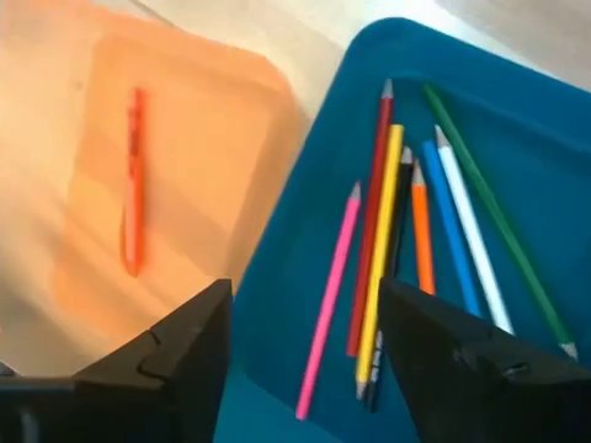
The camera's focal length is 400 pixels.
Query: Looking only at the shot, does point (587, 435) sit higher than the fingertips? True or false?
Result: False.
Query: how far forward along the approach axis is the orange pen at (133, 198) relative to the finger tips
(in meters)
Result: 0.190 meters.
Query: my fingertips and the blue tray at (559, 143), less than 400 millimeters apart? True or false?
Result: True.
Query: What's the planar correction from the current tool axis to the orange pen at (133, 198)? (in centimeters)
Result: Left: 11.0 centimeters, then down: 3.1 centimeters.
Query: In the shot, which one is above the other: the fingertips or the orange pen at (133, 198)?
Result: The orange pen at (133, 198).
